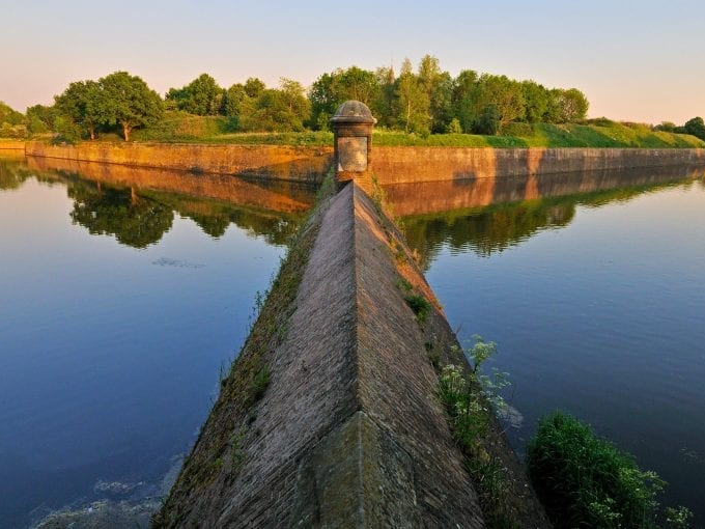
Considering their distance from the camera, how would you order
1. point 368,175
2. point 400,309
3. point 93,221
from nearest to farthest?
point 400,309 < point 368,175 < point 93,221

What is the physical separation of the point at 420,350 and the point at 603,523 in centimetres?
275

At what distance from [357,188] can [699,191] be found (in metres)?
40.2

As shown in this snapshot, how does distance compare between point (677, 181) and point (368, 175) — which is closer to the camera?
point (368, 175)

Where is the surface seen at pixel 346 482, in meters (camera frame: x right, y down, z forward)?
(-0.03, 1.32, 2.81)

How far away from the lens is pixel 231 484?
403cm

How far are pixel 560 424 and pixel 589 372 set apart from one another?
424 cm

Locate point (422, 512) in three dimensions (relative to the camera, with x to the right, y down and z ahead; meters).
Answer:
(0.45, 1.59, 2.98)

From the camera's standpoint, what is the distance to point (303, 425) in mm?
3881

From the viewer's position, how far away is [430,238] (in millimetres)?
22179

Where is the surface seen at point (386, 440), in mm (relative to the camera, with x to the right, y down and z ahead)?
(243, 1258, 3333)

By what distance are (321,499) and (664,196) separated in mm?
43940

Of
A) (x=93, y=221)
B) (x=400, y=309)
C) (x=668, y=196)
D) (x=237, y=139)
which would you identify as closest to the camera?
(x=400, y=309)

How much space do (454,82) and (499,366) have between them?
59.0 m

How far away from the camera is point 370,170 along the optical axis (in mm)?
18878

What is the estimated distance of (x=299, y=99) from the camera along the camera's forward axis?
49625 mm

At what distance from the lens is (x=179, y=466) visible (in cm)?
726

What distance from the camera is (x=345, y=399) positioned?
12.3 feet

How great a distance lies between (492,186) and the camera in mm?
41727

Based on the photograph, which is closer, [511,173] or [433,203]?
[433,203]

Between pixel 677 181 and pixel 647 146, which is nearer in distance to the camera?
pixel 677 181

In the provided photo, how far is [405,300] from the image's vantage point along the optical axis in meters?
8.07

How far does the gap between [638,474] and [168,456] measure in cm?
662
